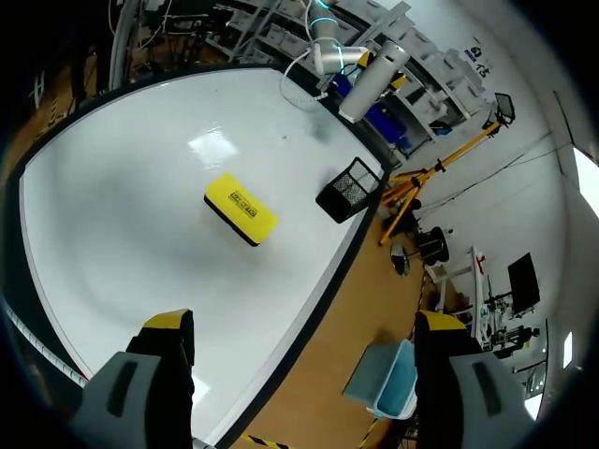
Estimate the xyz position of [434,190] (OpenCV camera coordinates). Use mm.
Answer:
(1633, -486, 2052)

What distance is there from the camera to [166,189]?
0.752ft

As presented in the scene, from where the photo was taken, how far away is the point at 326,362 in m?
1.03

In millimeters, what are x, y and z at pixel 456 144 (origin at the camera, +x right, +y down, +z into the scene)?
(1701, -948, 1570)

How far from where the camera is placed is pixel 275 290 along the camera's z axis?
0.27 meters

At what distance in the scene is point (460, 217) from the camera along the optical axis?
6.632 feet

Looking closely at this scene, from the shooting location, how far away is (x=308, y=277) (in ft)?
0.99

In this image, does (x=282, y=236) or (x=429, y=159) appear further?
(x=429, y=159)

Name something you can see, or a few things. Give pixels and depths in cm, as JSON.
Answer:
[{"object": "eraser", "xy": [241, 209], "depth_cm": 25.8}, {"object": "holder", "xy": [351, 190], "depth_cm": 34.0}]

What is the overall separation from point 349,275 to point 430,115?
1.60 meters

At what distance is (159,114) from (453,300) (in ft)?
13.45

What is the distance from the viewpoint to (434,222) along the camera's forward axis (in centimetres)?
229.5

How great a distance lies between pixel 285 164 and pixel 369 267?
1414mm

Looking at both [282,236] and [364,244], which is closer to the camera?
[282,236]

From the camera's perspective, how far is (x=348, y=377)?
1053 millimetres

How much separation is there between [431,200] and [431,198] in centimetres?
2.8

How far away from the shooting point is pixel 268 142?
0.38 metres

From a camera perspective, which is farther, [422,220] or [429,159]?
[422,220]
